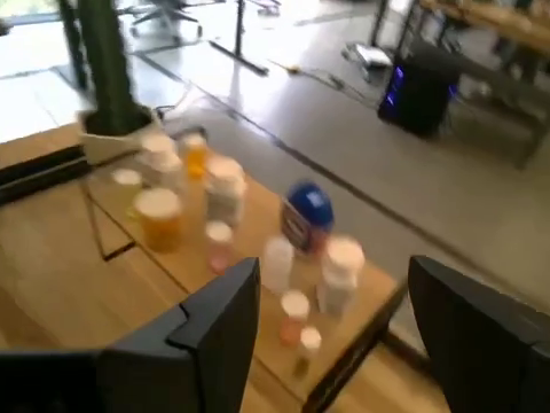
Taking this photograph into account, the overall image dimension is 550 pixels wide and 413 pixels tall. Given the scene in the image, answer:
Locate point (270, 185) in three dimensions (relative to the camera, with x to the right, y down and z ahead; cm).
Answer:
(-1.6, -12.3, 216.6)

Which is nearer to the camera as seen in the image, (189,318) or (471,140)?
(189,318)

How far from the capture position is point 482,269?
1.880 meters

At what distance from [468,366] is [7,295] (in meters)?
0.648

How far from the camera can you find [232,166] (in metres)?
0.468

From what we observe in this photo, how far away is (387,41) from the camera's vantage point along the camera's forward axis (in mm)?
3946

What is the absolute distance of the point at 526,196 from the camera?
241.6 cm

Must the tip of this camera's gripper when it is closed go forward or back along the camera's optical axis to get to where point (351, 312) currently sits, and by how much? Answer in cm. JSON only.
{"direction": "forward", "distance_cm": 31.9}

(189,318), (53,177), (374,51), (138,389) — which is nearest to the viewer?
(138,389)

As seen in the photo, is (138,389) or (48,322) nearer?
(138,389)

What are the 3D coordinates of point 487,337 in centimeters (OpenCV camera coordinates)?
(4.0, 2.5, 6.6)

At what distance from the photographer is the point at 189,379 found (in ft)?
0.184

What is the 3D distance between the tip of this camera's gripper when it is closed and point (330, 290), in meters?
0.284

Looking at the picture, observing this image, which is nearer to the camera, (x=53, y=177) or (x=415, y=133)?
(x=53, y=177)

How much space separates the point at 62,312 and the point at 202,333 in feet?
1.893

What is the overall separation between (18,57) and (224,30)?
1.781 m

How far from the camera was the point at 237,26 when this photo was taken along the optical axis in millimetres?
3288

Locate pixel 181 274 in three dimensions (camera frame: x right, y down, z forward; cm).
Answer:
(-10.7, 7.9, 44.3)

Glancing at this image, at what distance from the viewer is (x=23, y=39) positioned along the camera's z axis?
3.045 metres

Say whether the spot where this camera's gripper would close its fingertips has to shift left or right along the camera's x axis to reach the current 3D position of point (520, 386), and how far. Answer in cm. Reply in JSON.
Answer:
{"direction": "right", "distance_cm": 2.1}

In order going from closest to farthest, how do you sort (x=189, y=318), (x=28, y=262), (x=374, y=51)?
(x=189, y=318) → (x=28, y=262) → (x=374, y=51)

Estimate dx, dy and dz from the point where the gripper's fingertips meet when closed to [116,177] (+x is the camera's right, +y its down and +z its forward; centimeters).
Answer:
(-23.2, -5.8, 41.0)

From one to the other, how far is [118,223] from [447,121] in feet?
10.437

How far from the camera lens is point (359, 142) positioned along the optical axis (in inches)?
103.73

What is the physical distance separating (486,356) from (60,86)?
10.092 ft

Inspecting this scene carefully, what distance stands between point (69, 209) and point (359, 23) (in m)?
4.954

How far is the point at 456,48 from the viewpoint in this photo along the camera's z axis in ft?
10.325
